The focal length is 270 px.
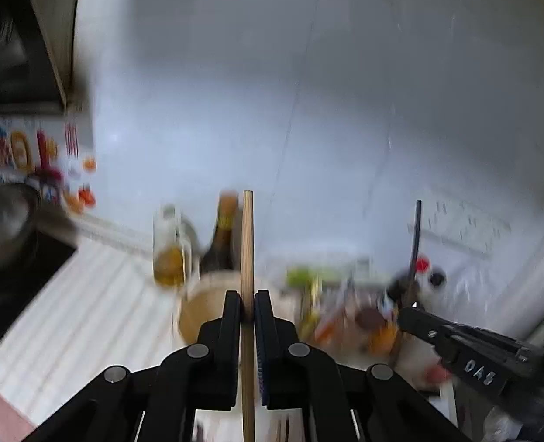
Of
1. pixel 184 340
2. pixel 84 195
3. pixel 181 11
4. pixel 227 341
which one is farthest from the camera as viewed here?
pixel 84 195

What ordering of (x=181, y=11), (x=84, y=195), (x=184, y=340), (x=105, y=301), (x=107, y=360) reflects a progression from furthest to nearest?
1. (x=84, y=195)
2. (x=105, y=301)
3. (x=107, y=360)
4. (x=181, y=11)
5. (x=184, y=340)

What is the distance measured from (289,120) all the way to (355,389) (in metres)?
0.39

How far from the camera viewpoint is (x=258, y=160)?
0.44 m

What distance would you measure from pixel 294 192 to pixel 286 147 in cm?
8.2

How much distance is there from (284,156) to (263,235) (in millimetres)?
167

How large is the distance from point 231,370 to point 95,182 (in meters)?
0.60

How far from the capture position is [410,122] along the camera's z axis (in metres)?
0.36

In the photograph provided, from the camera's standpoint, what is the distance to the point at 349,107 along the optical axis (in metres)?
0.37

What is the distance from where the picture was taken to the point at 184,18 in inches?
12.33

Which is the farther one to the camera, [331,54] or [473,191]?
[473,191]

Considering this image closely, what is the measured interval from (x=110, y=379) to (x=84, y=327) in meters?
0.48

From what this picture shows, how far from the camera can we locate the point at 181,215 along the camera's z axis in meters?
0.48

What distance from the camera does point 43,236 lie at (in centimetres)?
51.8

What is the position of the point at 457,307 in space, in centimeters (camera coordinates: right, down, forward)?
(34.6, 15.4, 38.5)

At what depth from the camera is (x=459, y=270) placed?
0.49m

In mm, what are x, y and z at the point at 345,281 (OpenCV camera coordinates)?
(123, 98, 420)

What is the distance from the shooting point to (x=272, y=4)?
0.29 meters

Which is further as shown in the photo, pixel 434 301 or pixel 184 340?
pixel 434 301

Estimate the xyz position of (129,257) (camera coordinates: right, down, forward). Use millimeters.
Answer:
(-340, 86, 568)

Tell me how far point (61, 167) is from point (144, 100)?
31.9cm

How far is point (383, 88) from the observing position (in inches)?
13.53

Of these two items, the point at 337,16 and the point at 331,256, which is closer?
the point at 337,16
